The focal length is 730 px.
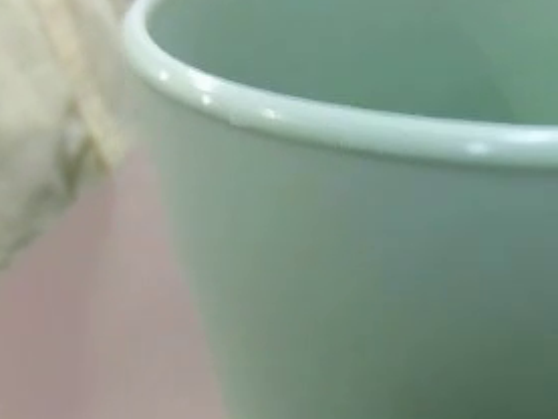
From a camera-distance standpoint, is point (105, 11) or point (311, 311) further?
point (105, 11)

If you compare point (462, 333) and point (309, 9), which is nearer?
point (462, 333)

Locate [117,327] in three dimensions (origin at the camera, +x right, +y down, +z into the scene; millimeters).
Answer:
(-65, 46, 287)

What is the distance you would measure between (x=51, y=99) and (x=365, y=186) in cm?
54.5

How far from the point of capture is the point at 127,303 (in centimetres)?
29.9

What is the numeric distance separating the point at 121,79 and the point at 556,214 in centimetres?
62.5

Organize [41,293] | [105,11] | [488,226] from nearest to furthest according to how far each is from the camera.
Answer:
[488,226] → [41,293] → [105,11]

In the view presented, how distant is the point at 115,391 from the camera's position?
0.837 ft

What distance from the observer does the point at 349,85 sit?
0.122 metres

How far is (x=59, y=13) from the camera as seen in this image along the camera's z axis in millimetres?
582

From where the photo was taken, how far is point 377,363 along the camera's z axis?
6.9 cm

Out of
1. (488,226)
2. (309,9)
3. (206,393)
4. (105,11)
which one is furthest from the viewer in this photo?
(105,11)

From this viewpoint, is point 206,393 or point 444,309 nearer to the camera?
point 444,309

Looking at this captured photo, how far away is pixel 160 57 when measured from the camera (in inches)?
2.89

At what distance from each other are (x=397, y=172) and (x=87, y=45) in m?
0.593

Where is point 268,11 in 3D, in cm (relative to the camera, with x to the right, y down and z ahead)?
(-0.2, -3.1, 11.1)

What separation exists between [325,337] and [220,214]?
0.051 ft

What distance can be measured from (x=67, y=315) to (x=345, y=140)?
0.847 feet

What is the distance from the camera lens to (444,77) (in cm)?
12.4

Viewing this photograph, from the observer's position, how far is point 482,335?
0.064 metres

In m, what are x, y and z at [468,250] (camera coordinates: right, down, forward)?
(0.016, 0.003, 0.061)

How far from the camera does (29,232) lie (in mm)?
565

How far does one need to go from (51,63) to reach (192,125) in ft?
1.773
